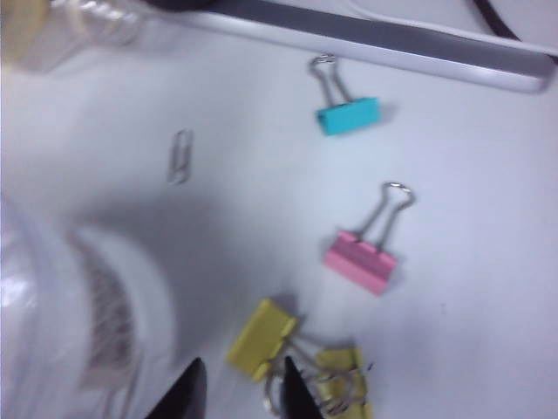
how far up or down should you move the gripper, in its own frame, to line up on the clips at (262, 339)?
Down by 3.7 centimetres
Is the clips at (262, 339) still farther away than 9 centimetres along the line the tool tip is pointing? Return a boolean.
False
